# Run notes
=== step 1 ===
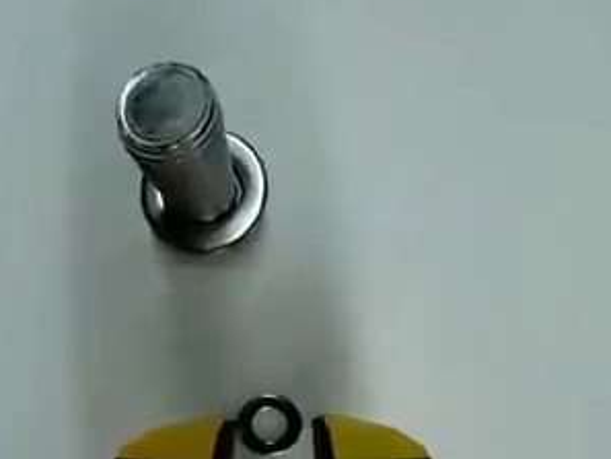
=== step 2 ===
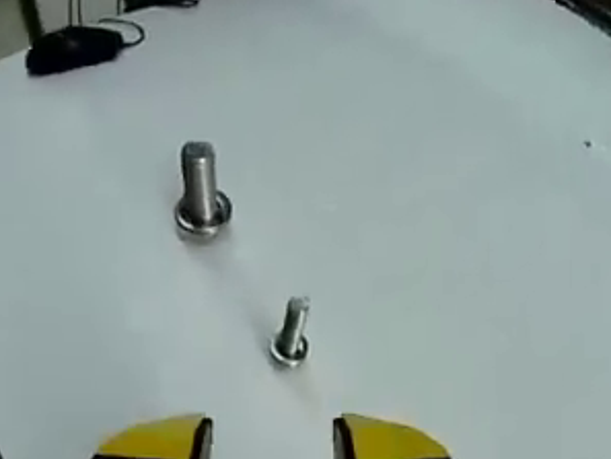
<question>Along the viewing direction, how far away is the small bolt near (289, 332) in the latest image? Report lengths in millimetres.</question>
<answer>215 millimetres</answer>
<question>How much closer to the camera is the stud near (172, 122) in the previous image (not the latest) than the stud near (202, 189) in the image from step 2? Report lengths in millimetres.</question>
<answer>179 millimetres</answer>
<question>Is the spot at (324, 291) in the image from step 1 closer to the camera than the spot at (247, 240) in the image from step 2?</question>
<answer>Yep</answer>
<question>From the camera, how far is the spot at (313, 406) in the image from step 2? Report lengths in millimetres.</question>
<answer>219 millimetres</answer>
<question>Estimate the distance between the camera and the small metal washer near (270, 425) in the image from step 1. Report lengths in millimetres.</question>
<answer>122 millimetres</answer>
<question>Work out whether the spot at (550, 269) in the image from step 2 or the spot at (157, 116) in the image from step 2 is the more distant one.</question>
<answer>The spot at (157, 116) in the image from step 2</answer>
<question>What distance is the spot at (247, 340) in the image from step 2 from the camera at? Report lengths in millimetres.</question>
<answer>239 millimetres</answer>
